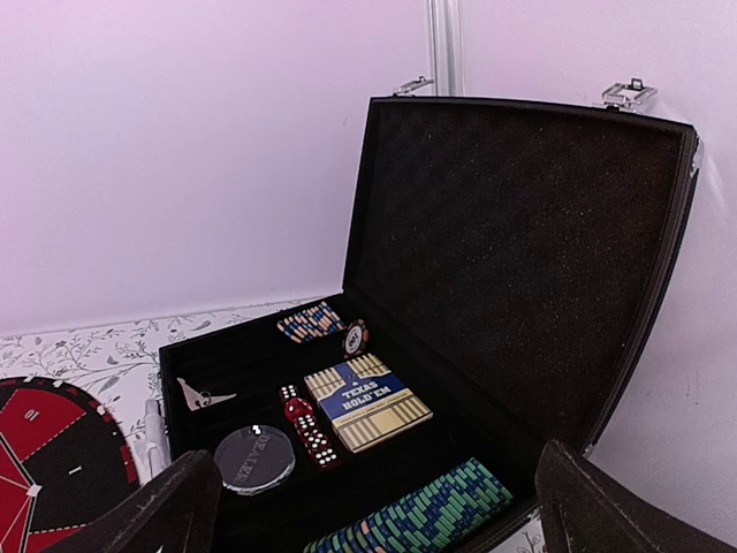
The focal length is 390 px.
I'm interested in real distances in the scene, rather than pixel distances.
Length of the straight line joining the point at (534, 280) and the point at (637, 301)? 2.7 inches
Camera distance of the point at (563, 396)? 8.1 inches
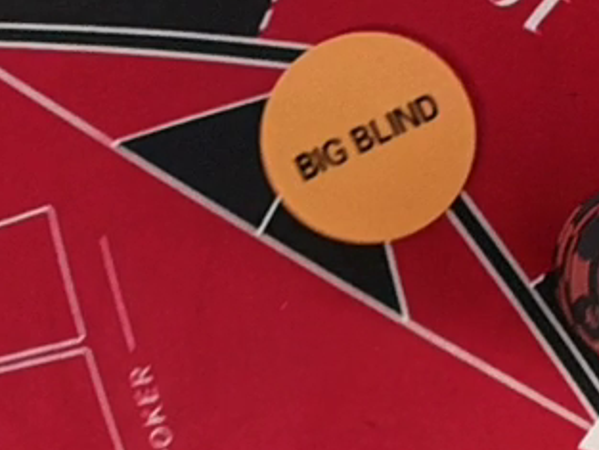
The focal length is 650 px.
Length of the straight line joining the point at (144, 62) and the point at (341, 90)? 2.0 inches
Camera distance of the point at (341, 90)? 5.8 inches
